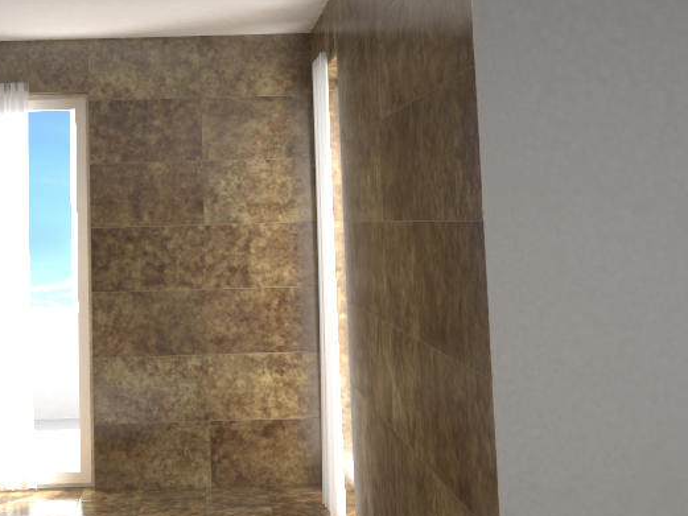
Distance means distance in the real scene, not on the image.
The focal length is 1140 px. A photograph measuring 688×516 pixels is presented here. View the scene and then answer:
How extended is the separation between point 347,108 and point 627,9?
2325 millimetres

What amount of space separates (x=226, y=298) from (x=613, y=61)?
399 cm

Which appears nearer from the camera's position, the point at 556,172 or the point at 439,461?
the point at 556,172

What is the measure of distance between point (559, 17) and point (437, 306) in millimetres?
921

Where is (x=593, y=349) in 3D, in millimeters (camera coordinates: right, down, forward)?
(553, 194, 2699)

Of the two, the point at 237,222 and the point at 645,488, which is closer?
the point at 645,488

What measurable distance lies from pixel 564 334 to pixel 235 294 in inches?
153

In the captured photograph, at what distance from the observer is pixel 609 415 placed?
2708 millimetres

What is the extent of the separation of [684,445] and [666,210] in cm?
52

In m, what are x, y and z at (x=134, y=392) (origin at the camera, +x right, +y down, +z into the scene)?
(-1.16, 0.73, 6.36)

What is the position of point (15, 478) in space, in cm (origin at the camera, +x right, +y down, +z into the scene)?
(-178, 119, 625)

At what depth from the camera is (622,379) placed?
2.71 meters

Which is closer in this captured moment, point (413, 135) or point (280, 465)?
point (413, 135)

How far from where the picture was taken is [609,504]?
8.90ft

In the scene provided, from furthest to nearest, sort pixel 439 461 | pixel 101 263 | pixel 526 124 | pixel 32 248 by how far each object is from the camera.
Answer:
pixel 32 248 > pixel 101 263 > pixel 439 461 > pixel 526 124

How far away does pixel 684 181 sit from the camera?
8.91 ft

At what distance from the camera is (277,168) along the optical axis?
6418 millimetres

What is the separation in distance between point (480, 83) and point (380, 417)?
6.59 ft

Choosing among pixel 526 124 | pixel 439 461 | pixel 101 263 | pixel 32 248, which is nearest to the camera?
pixel 526 124

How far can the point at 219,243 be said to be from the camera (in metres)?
6.39

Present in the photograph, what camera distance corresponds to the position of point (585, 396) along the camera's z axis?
106 inches

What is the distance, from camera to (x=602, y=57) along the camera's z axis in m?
2.68

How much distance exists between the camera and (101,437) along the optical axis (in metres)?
6.35
